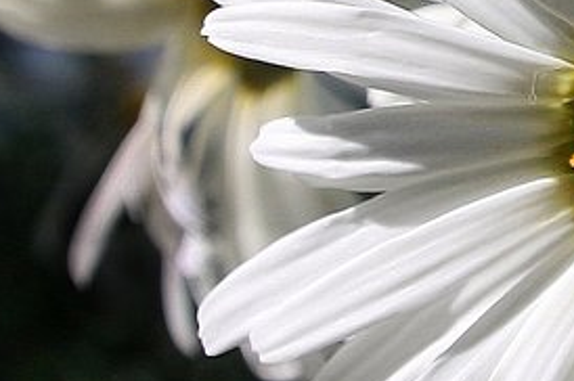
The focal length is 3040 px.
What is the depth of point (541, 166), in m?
0.27
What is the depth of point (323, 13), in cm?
25.3
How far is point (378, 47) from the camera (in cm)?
25.5
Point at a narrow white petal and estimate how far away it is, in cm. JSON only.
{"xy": [388, 51], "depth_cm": 25.5}
